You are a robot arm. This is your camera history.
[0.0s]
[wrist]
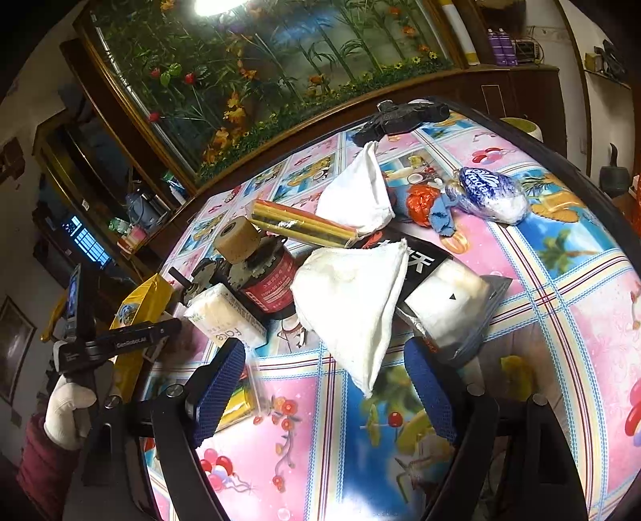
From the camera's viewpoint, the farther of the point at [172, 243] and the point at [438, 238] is the point at [172, 243].
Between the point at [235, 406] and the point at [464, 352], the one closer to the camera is the point at [464, 352].
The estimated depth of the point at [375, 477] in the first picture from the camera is 100 mm.
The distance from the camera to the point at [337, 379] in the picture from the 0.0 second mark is 156 mm.
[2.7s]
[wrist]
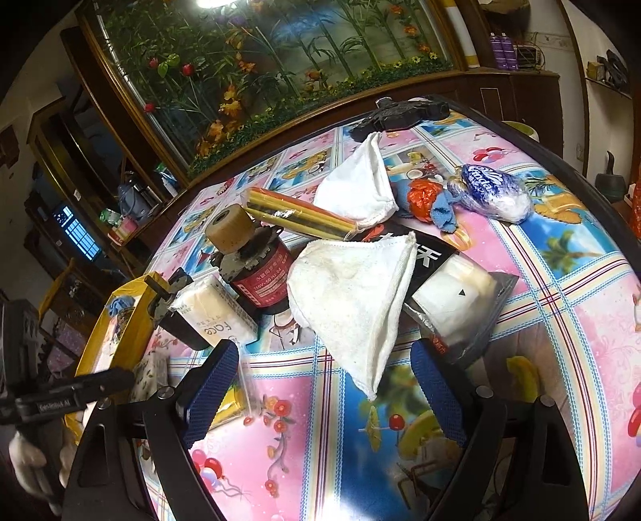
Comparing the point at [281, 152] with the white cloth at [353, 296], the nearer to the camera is the white cloth at [353, 296].
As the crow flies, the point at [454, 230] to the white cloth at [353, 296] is 114 mm.
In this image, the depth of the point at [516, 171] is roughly 184 mm.
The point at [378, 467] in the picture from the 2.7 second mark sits 99 mm from the camera.
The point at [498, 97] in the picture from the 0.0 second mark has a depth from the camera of 759 mm.
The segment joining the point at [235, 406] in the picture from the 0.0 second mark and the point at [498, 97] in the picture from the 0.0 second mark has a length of 1487 mm.
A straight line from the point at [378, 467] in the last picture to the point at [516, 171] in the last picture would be 284 mm long.
